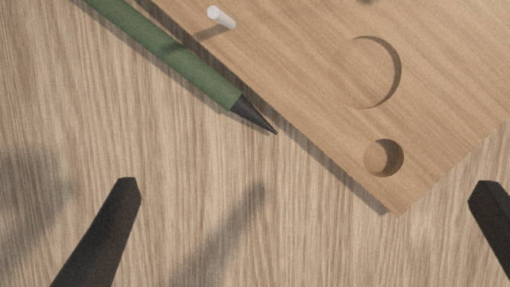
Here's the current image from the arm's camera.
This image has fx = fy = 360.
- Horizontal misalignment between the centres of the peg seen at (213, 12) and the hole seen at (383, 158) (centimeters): 10
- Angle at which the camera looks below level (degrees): 76
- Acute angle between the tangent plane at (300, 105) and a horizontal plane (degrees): 0
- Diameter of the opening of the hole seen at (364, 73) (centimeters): 3
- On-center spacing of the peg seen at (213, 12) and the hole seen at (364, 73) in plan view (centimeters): 7
